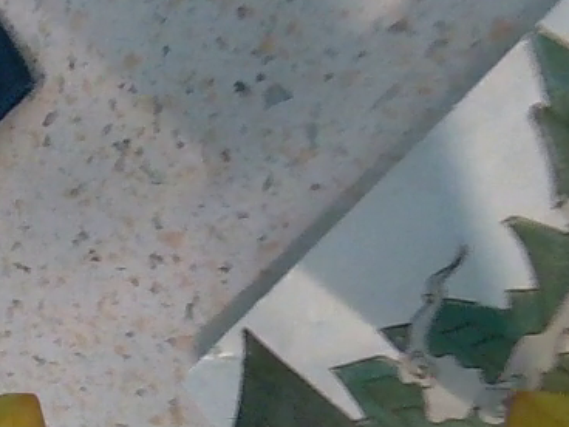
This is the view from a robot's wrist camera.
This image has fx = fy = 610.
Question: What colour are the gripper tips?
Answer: The gripper tips are yellow.

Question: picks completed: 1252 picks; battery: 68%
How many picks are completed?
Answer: 1252 picks

Question: Work out how far the book at (495, 286) is from the camera's viewpoint. Give it in metres.
Answer: Around 0.099m

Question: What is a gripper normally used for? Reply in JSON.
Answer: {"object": "gripper", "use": "grasping and holding objects"}

Question: how far away is the spot at pixel (303, 271) from the camera in this shot
Give it in metres.
Answer: Around 0.112m

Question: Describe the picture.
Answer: A flat white item printed with green jagged shapes and a pale horned or branching figure lies on a light speckled surface, with a dark blue corner of something at the left edge.

Question: Depth estimate for the spot at pixel (311, 257), please. Give it in metres.
Answer: Around 0.111m

Question: What's the z-distance of the spot at pixel (95, 59) from the camera in metres?
Answer: Around 0.124m

